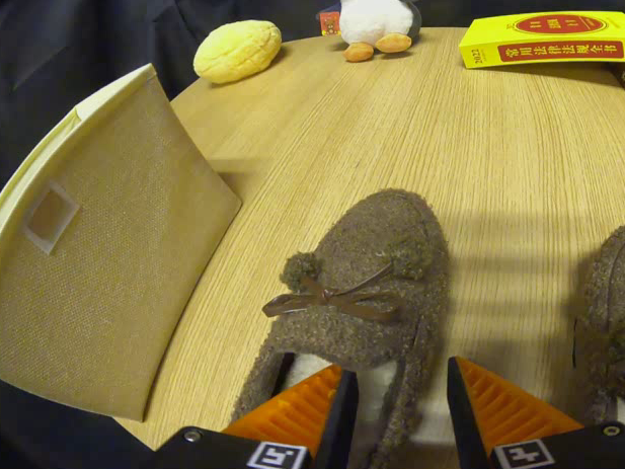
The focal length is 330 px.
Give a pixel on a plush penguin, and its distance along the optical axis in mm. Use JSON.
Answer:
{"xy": [372, 6], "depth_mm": 378}

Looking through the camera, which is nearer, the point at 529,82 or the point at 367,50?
the point at 529,82

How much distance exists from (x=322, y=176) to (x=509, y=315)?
21.6 cm

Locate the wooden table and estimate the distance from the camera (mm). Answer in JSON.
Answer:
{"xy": [512, 156], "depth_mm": 249}

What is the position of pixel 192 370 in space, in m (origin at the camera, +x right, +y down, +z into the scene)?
(-0.103, 0.122, 0.237)

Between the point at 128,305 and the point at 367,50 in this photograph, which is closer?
the point at 128,305

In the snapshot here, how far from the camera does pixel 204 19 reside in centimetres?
77.5

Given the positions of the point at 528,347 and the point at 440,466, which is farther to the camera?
the point at 528,347

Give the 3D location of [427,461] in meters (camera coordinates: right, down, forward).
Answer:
(0.054, 0.153, 0.142)

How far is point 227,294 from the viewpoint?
0.880ft

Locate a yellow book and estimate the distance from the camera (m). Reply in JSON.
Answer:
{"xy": [557, 38], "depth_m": 0.240}

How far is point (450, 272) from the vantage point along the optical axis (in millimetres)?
212

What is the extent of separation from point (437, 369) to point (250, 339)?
134 millimetres

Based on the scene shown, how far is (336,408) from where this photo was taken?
0.332 feet

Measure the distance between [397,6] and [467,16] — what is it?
24.3 cm

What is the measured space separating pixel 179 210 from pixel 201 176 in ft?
0.12

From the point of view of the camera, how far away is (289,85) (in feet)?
1.54

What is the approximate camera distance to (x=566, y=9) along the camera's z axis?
1.111 ft

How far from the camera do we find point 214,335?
9.78 inches

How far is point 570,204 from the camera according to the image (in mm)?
203

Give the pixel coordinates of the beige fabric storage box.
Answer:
[96,278]

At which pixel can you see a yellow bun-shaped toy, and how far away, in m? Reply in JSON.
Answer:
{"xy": [237, 51], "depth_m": 0.489}
